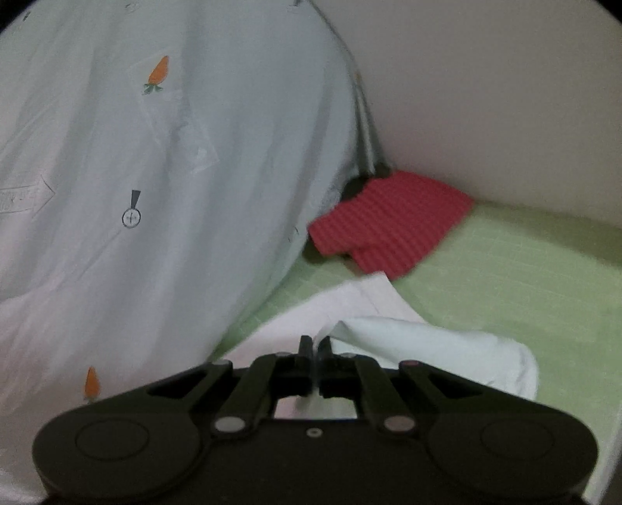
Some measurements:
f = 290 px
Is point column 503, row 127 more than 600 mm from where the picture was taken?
nope
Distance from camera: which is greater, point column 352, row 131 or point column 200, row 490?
point column 352, row 131
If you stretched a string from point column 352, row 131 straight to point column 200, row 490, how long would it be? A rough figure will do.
603 mm
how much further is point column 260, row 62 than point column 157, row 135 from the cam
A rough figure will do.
50 mm
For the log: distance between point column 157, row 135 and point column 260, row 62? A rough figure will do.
207 mm
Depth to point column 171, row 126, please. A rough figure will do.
338 mm
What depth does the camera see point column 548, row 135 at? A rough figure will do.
309 mm
